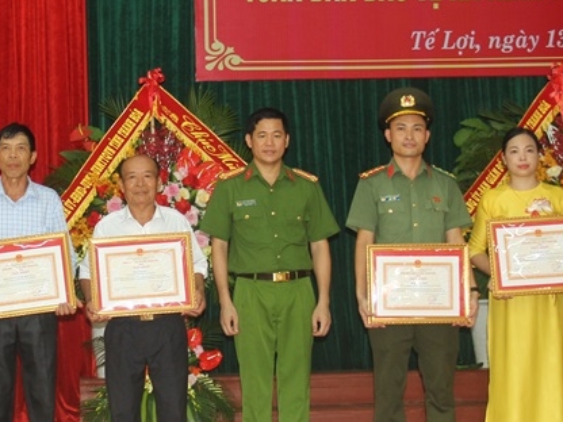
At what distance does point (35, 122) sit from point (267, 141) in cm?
264

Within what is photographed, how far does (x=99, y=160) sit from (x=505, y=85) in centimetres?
285

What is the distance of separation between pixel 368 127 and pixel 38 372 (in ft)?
11.5

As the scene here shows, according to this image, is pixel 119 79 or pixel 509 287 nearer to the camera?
pixel 509 287

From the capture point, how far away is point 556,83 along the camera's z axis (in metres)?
6.01

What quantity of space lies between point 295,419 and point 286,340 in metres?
0.31

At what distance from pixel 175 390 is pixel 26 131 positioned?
112 centimetres

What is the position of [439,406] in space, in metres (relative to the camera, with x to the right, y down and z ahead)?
(0.60, 0.75, 4.63)

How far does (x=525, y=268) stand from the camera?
15.4 ft

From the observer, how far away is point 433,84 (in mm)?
7500

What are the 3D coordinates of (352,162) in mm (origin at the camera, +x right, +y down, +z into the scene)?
(437, -296, 7461)

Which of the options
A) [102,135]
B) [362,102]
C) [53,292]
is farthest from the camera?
[362,102]

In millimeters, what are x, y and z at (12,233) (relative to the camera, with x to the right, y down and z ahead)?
(-1010, 84, 4522)

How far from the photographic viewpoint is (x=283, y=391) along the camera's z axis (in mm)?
4591

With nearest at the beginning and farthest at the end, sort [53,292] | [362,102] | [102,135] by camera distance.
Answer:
[53,292] < [102,135] < [362,102]

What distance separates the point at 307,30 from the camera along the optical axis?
713cm

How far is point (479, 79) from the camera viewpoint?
297 inches

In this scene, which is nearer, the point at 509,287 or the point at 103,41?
the point at 509,287

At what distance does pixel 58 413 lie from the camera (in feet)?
22.0

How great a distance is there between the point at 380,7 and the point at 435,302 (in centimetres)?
303

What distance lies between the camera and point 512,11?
23.6 feet

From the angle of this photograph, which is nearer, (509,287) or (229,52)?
(509,287)

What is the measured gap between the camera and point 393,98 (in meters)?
4.70
